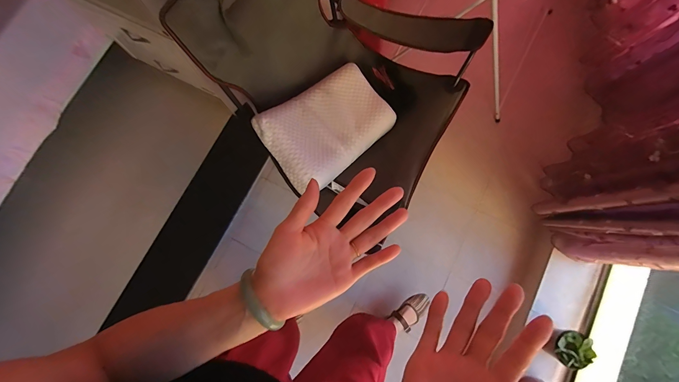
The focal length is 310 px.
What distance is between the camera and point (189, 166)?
1545 mm

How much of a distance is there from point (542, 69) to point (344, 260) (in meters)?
1.489

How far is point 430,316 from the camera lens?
30.0 cm

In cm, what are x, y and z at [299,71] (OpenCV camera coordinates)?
(-13.4, -40.4, 104.2)

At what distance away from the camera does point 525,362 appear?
25.6 cm

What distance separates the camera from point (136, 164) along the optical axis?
1463 millimetres

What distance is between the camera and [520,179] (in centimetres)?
135.4

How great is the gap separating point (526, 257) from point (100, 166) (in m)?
1.894

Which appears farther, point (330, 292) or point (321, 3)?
point (321, 3)

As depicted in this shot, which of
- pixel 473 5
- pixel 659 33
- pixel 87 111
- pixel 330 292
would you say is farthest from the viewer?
pixel 87 111

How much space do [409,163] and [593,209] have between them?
1.925ft

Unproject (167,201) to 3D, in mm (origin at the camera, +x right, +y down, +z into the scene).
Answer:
(-855, 51, 1531)

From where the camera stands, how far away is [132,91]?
54.45 inches

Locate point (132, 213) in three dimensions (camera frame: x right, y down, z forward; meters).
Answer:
(-0.996, 0.110, 1.487)

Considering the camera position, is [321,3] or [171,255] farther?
[171,255]

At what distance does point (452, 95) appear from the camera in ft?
3.343

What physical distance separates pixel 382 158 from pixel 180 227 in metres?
0.896

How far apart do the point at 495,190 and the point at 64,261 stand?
1.950 metres

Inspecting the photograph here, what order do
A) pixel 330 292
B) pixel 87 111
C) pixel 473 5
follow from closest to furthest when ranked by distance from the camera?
pixel 330 292
pixel 473 5
pixel 87 111

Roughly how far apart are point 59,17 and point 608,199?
6.189ft

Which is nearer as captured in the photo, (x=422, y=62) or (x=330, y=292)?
(x=330, y=292)

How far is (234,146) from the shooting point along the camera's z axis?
1378 millimetres

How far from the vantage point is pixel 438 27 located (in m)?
1.031
